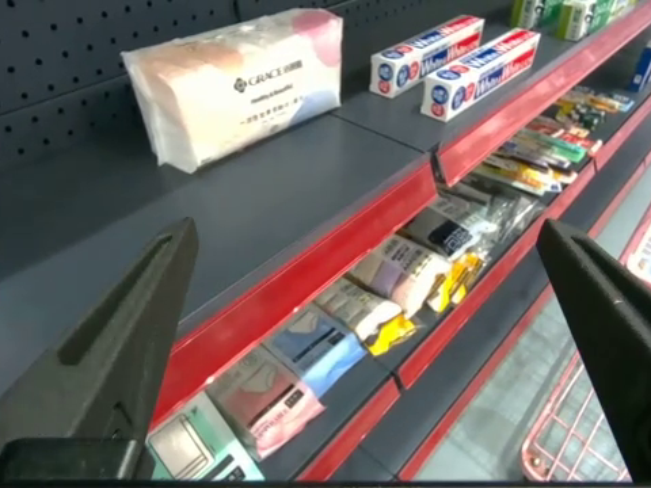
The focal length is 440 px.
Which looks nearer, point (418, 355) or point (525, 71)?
point (525, 71)

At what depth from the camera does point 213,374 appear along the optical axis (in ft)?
1.031

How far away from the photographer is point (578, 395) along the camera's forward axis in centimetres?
119.6

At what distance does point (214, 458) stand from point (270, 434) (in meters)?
0.085

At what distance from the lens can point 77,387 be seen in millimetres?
78

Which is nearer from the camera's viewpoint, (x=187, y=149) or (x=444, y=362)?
(x=187, y=149)

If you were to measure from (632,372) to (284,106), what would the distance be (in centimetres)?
42.1

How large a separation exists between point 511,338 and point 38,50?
121.8 centimetres

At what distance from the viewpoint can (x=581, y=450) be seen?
42.20 inches

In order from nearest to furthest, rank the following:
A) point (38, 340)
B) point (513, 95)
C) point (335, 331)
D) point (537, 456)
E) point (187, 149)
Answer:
point (38, 340)
point (187, 149)
point (513, 95)
point (335, 331)
point (537, 456)

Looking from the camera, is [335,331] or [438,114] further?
[335,331]

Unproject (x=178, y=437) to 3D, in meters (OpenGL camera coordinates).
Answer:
(-0.194, -0.256, -0.588)

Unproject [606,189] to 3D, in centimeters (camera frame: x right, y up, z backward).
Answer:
(106.8, 20.7, -166.0)

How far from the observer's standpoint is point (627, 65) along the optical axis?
4.962ft

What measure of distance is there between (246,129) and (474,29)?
0.388 metres

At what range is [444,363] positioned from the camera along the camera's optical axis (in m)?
1.170

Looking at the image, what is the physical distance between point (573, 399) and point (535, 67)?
3.186ft

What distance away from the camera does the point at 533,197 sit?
1.054m

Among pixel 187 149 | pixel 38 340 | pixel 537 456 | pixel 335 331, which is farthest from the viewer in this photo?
pixel 537 456

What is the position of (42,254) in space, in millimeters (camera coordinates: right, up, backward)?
(-233, -9, -373)

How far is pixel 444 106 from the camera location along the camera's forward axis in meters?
0.489

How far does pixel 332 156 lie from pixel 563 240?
1.155ft

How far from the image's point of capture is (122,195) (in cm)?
42.9
